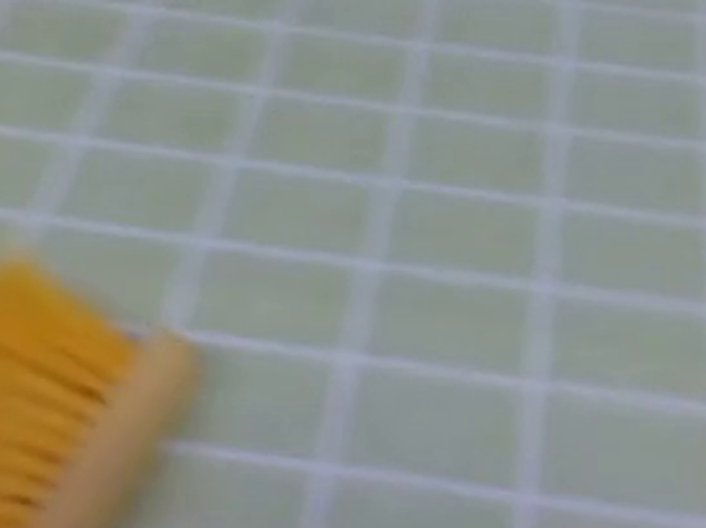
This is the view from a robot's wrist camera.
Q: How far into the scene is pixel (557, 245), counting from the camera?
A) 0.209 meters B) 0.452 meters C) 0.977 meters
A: B)
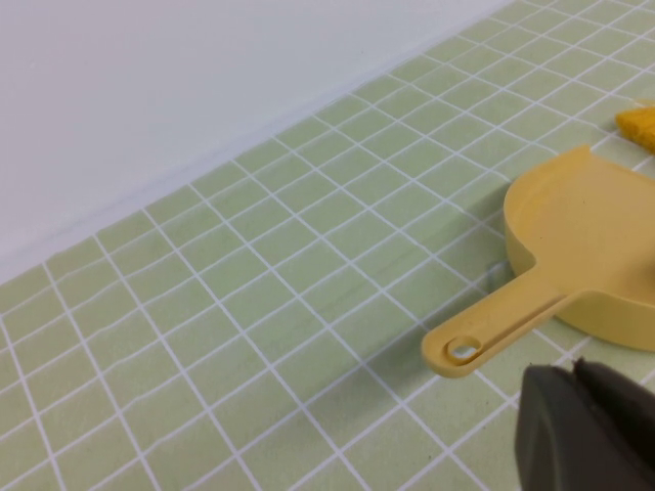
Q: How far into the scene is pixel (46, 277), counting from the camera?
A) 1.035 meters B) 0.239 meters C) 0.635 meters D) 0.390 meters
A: C)
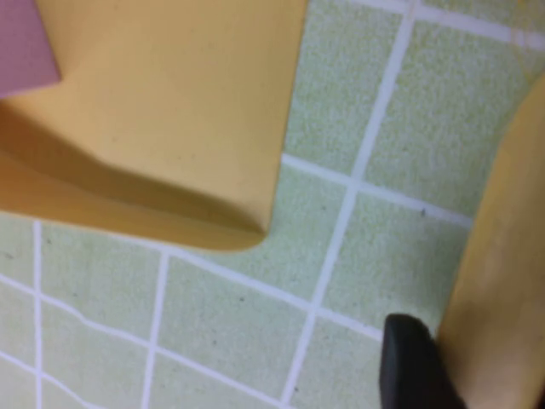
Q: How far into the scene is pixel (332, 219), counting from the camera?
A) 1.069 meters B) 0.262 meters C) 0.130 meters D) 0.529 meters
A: C)
